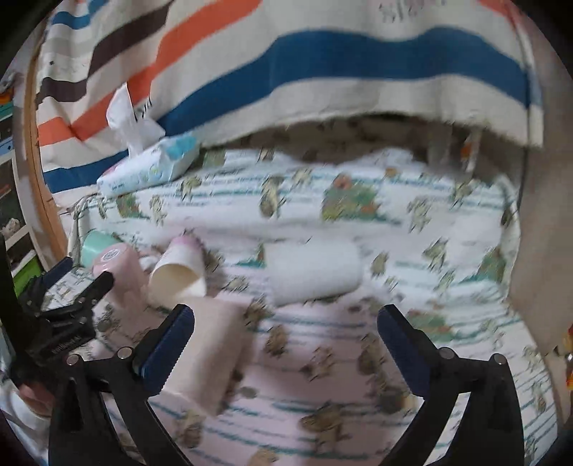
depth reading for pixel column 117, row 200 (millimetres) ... 337
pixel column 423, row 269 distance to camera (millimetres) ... 291
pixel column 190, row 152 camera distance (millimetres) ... 340
